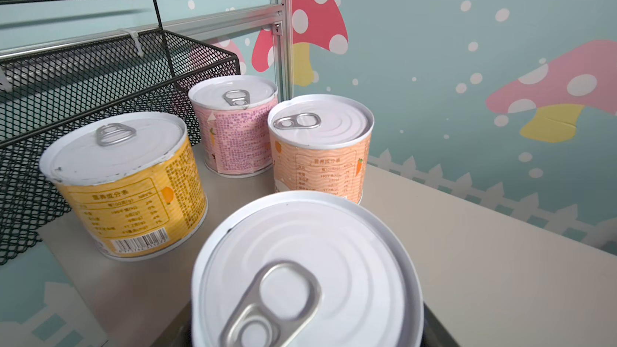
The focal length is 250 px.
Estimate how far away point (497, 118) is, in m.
0.475
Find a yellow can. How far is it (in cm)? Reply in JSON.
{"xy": [119, 167], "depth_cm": 13.2}
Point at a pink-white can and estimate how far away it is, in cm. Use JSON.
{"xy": [233, 102], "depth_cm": 19.8}
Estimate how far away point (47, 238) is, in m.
0.172
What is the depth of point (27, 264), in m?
0.333
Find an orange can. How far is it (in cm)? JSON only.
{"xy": [319, 126], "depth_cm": 17.0}
